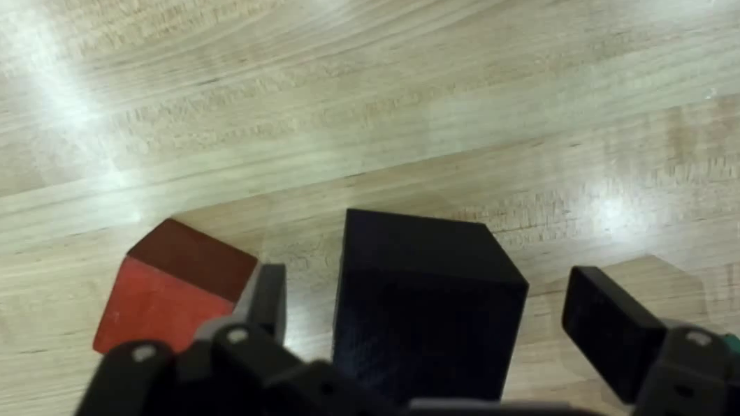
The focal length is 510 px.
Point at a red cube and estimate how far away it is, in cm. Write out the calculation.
Position in the image: (161, 300)
Edges: (115, 278), (221, 317)
Span in pixels = √((221 − 115)² + (317 − 278)²) = 113 px
Real span ≈ 4.7 cm
Distance from the camera = focal length × real span / span in pixels = 510 × 4.7 / 113 = 21.2 cm
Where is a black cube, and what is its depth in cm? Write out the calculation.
Position in the image: (427, 315)
Edges: (336, 301), (520, 322)
Span in pixels = √((520 − 336)² + (322 − 301)²) = 185 px
Real span ≈ 6.6 cm
Distance from the camera = focal length × real span / span in pixels = 510 × 6.6 / 185 = 18.2 cm
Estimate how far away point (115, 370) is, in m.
0.099
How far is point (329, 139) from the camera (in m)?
0.236
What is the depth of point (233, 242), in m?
0.257
